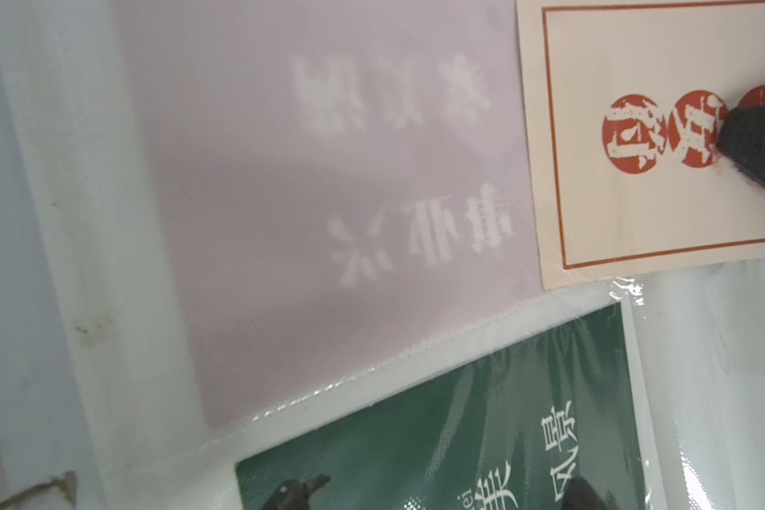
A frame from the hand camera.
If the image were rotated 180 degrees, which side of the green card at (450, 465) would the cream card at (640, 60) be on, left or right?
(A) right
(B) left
B

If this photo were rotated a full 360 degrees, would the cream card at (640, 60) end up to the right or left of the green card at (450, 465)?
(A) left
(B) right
B

